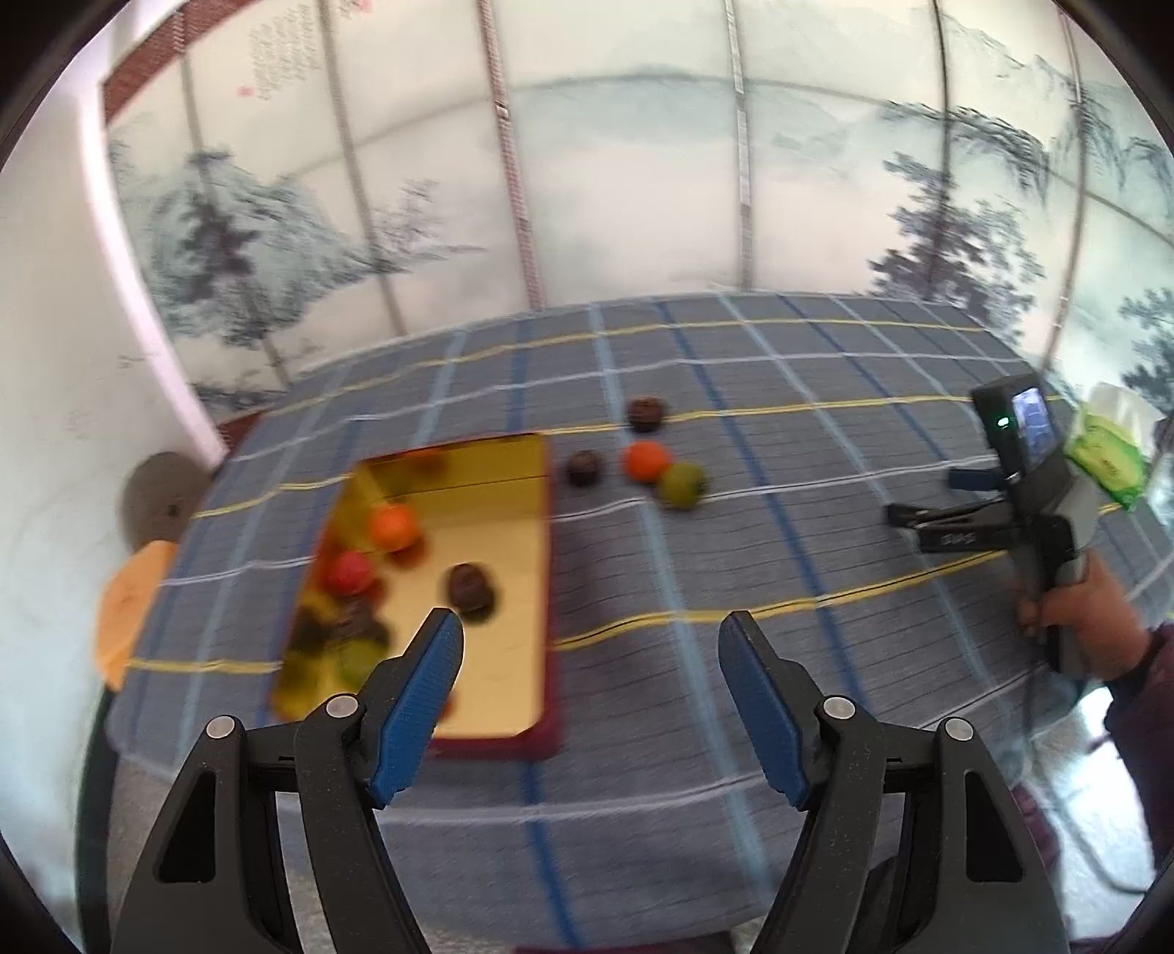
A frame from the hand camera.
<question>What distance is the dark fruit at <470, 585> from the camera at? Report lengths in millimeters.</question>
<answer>294</answer>
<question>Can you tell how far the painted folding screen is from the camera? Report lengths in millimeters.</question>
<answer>795</answer>
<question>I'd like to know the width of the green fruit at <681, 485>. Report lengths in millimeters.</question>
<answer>40</answer>
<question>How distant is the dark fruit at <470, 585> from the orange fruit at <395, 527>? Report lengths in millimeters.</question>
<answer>89</answer>
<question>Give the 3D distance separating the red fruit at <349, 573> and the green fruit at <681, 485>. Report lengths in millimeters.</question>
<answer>260</answer>
